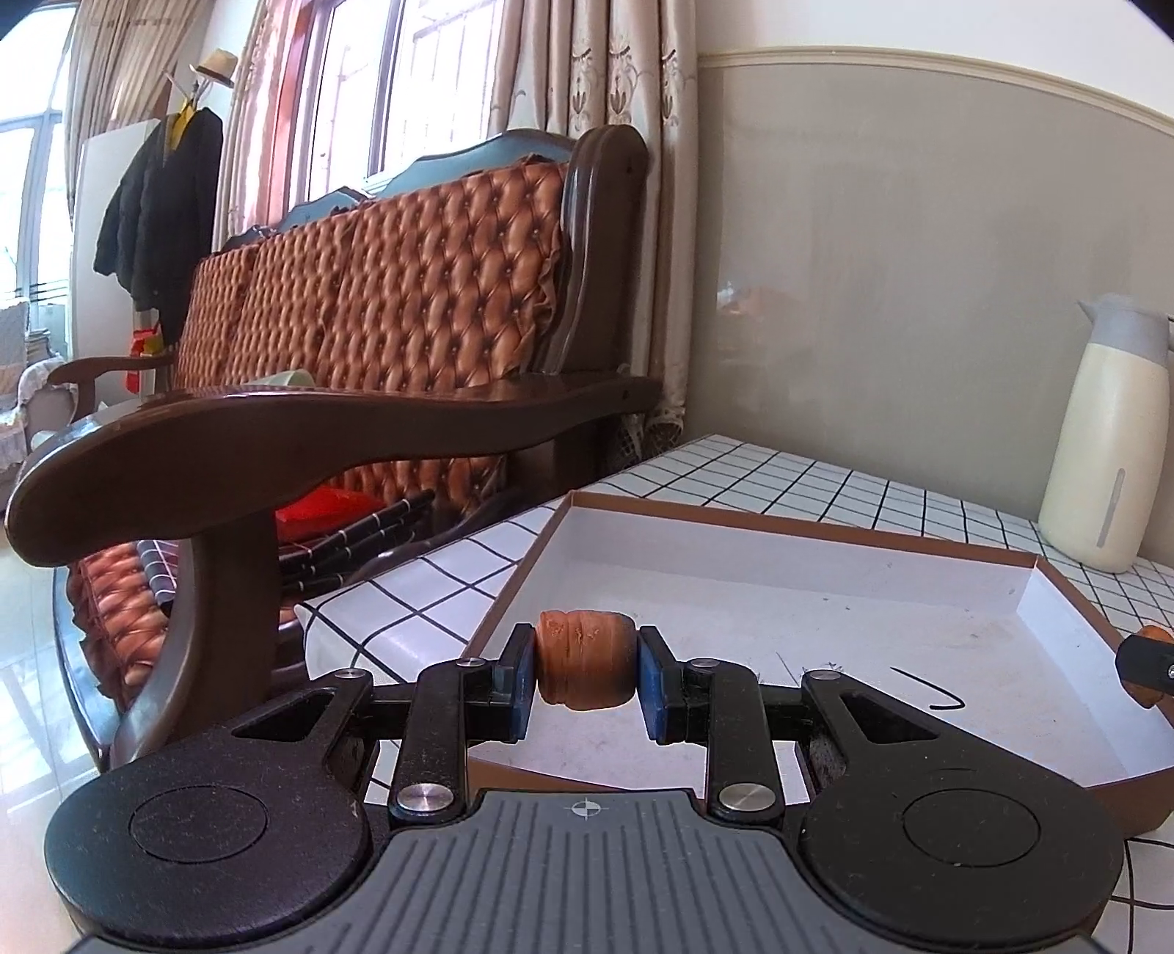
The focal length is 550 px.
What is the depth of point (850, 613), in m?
0.295
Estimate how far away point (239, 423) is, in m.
0.264
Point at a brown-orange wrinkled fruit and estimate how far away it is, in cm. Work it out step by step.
Pixel: (585, 647)
Edge pixels: (586, 610), (586, 709)
Size in pixels = 709 − 610 = 99 px
Real size ≈ 2.5 cm
Distance = focal length × real size / size in pixels = 550 × 2.5 / 99 = 13.9 cm
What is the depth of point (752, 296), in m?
0.649
